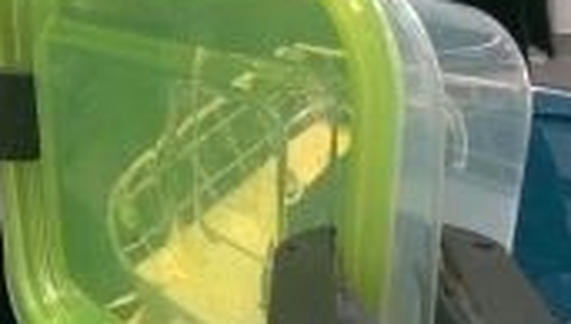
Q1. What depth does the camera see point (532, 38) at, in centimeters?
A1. Roughly 200.9 cm from the viewpoint.

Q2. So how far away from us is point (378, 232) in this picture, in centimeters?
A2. Close to 8.9 cm.

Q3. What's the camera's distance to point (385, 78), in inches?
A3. 3.4 in or so.

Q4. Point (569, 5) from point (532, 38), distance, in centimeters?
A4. They're about 13.6 cm apart.

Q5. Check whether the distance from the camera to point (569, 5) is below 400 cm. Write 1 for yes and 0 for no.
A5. 1

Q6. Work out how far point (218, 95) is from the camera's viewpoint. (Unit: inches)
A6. 6.7 in, roughly.

